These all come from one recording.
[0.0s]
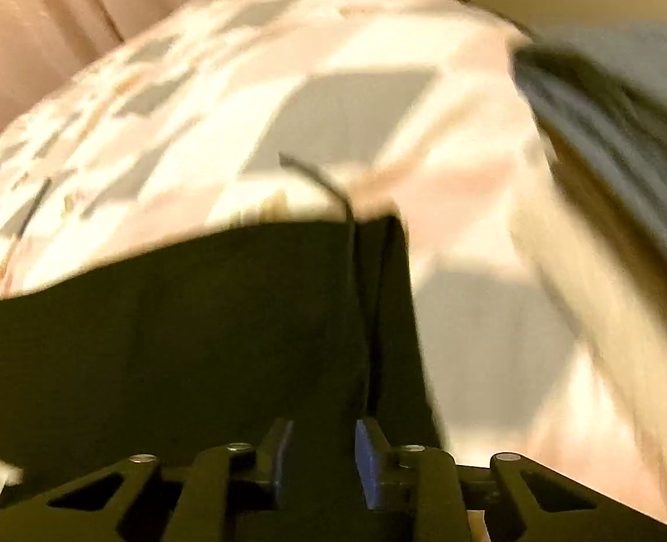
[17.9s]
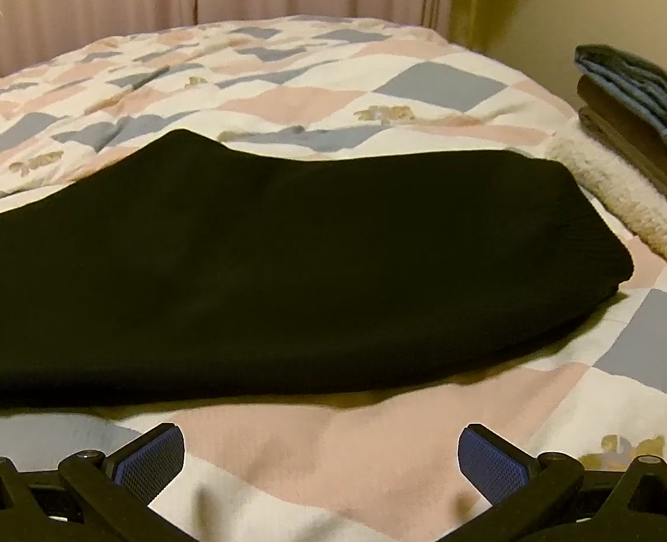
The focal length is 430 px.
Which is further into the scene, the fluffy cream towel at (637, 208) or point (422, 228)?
the fluffy cream towel at (637, 208)
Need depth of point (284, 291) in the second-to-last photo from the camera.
0.310 m
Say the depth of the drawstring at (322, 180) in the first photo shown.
0.387 m
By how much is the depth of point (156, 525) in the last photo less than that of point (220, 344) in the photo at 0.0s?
0.242 m
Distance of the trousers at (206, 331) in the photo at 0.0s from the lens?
0.311 m
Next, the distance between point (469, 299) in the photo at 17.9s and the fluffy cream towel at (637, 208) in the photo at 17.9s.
0.288 m
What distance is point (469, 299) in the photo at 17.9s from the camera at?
0.256 m
